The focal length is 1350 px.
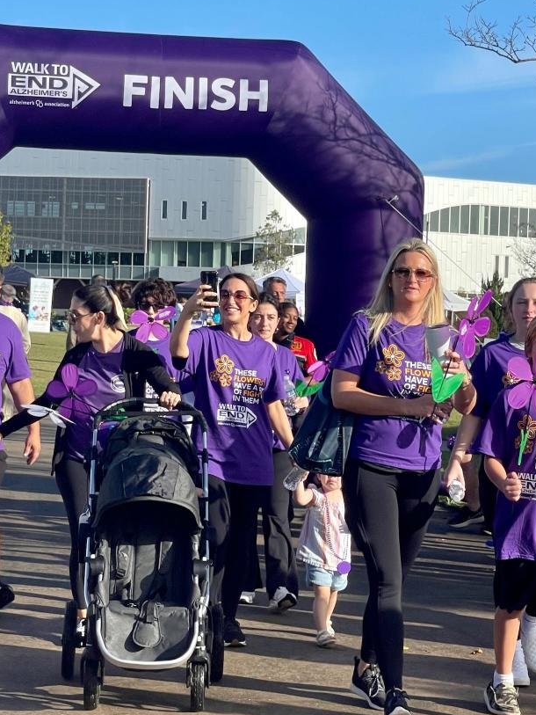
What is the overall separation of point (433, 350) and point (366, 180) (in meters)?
6.52

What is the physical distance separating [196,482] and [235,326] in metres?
1.00

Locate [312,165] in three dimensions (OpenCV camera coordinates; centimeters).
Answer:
(41, -176, 1228)

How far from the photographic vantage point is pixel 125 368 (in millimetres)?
7161

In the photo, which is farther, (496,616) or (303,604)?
(303,604)

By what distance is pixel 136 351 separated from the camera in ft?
23.6

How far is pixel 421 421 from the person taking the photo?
19.3 feet

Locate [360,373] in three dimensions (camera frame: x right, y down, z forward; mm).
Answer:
(407, 69, 5921)

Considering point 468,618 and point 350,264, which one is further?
point 350,264

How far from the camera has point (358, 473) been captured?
5852mm

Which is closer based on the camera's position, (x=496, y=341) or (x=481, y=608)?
(x=496, y=341)

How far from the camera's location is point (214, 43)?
1243 cm

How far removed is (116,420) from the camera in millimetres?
6556

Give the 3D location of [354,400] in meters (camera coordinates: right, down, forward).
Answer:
(0.37, 0.19, 5.83)

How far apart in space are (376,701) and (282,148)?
287 inches

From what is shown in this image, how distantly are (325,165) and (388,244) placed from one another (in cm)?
92

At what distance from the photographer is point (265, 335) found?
27.4ft

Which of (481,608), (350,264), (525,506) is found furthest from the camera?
(350,264)

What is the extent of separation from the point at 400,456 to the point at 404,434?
10cm

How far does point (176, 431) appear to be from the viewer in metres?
6.46

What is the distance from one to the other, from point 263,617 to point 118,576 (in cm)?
220

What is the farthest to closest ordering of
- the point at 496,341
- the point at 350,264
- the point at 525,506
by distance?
the point at 350,264
the point at 496,341
the point at 525,506

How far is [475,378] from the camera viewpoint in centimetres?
681
